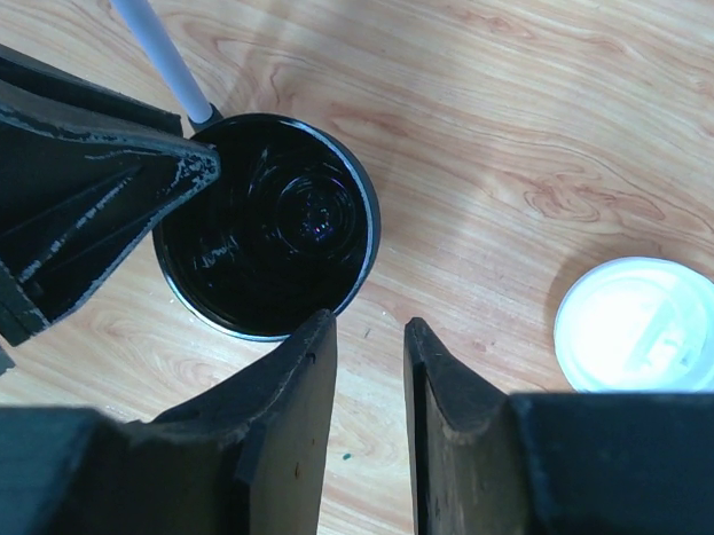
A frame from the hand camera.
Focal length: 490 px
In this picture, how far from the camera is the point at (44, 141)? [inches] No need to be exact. 5 inches
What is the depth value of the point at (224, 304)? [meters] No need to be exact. 0.20 meters
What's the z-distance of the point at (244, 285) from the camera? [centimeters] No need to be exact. 21 centimeters
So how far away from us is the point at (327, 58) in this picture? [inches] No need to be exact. 12 inches
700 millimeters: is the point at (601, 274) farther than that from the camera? No
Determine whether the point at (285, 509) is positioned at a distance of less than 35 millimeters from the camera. No
